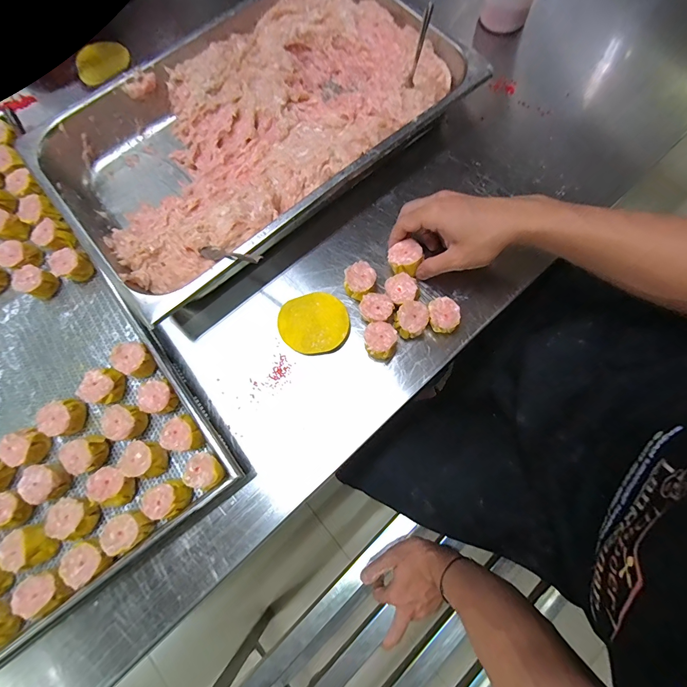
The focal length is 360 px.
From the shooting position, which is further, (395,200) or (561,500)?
(395,200)

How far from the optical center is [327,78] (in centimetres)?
54.0

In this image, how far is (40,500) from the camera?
0.40 m

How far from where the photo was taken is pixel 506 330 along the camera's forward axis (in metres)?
0.53

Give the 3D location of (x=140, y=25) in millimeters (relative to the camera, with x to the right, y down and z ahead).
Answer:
(-580, -914, 1060)

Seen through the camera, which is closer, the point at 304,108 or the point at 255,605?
the point at 304,108

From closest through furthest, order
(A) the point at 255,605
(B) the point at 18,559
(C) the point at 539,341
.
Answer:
1. (B) the point at 18,559
2. (C) the point at 539,341
3. (A) the point at 255,605

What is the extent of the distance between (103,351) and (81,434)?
9.6cm

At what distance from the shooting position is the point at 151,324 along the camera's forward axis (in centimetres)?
39.7

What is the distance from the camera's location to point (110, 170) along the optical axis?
52.9 centimetres

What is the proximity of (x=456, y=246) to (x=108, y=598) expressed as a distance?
51.4 cm

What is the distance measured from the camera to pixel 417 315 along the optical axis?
407 millimetres

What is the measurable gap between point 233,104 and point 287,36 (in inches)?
5.50

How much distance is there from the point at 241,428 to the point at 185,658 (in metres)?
1.23

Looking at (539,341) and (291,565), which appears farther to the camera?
(291,565)

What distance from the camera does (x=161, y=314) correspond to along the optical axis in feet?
1.31

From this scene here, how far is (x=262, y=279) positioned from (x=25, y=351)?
0.30 meters

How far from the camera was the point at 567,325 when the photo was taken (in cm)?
46.1

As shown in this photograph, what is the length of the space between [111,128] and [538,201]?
55.9cm

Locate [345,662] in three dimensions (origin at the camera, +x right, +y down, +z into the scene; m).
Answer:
(0.006, 0.466, 0.545)

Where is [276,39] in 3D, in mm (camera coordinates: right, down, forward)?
(-93, -433, 514)

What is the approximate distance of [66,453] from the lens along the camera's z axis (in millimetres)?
398

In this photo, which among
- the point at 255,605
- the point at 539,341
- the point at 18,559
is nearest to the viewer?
the point at 18,559
